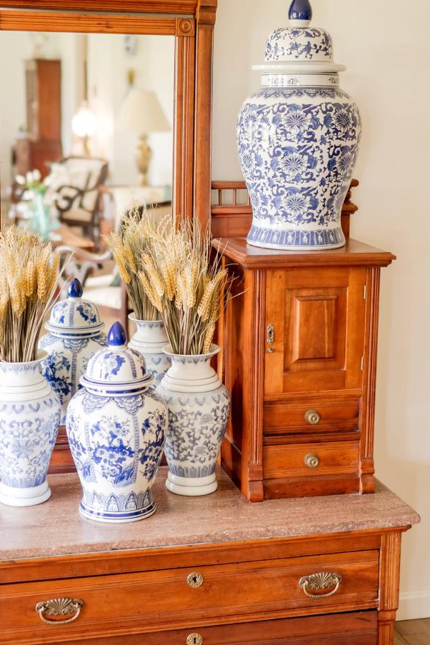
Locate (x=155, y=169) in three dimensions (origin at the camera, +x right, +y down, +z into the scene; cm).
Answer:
(-16, -40, 257)

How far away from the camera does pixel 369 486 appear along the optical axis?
99.9 inches

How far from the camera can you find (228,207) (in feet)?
8.71

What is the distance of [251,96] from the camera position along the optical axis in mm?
2478

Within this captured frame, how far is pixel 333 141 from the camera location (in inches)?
92.4

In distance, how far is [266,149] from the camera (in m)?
2.37

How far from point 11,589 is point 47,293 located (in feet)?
2.25

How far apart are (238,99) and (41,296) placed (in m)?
0.79

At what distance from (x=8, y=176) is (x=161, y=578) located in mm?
1058

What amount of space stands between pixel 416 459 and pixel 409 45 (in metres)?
1.24

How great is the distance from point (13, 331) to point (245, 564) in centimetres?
78

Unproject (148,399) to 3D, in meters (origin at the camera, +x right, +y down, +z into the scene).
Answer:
(-0.16, 0.18, 2.29)

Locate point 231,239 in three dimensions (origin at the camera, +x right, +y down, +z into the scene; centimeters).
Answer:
(5, -22, 264)

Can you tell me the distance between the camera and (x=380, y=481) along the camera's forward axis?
8.99 ft

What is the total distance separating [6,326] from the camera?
2.32 metres

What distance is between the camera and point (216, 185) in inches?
104

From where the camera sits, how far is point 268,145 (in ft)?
7.74

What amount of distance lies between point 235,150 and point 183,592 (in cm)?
117
